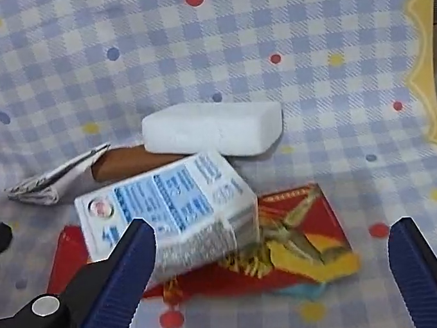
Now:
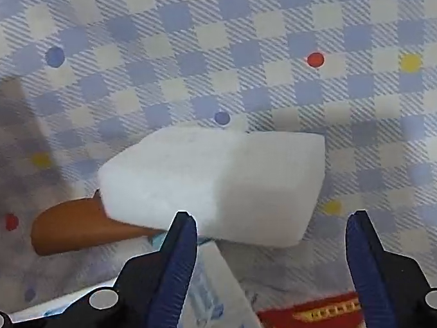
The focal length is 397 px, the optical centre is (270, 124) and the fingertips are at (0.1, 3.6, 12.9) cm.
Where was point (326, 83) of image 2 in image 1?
[282, 74]
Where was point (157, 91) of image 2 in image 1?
[176, 79]
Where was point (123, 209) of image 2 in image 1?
[158, 143]
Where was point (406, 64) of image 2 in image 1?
[333, 61]
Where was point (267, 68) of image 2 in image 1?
[246, 64]
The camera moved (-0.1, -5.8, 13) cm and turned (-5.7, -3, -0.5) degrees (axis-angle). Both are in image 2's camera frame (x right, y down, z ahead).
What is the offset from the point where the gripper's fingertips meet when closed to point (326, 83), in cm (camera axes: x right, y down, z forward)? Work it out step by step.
Match in image 1: (282, 74)
Lens distortion: small
Without the rotation = (282, 74) rotated by (5.7, 3, 0.5) degrees = (304, 33)
Shift in y = 33 - 83 = -50 px
Pixels from centre = 33 - 124 = -91 px
Depth = (focal length * move down - pixels from centre * move ahead) / shift = (397 * (-5.8) - (-91) * 13) / (-50) = (-2302.6 - (-1183)) / (-50) = -1119.6 / (-50) = 22.4 cm
Right of the camera = (x - centre x) * depth / focal length = (326 - 270) * 22.4 / 397 = 3.2 cm
Down from the camera = (y - centre y) * depth / focal length = (83 - 124) * 22.4 / 397 = -2.3 cm
Offset = (right, down, depth) - fingertips = (3.2, -2.3, 22.4) - (0.1, 3.6, 12.9) = (3.1, -5.9, 9.5) cm
If I closed now, would that point be between the fingertips? no
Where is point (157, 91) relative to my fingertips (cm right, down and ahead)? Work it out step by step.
Match in image 1: (176, 79)
Lens distortion: small
Without the rotation = (176, 79) rotated by (5.7, 3, 0.5) degrees = (197, 38)
Shift in y = 38 - 91 = -53 px
Pixels from centre = 38 - 124 = -86 px
Depth = (focal length * move down - pixels from centre * move ahead) / shift = (397 * (-5.8) - (-86) * 13) / (-53) = (-2302.6 - (-1118)) / (-53) = -1184.6 / (-53) = 22.4 cm
Right of the camera ≈ -6.5 cm
Down from the camera ≈ -1.9 cm
Offset = (right, down, depth) - fingertips = (-6.5, -1.9, 22.4) - (0.1, 3.6, 12.9) = (-6.6, -5.5, 9.5) cm
If I closed now, would that point be between the fingertips? no
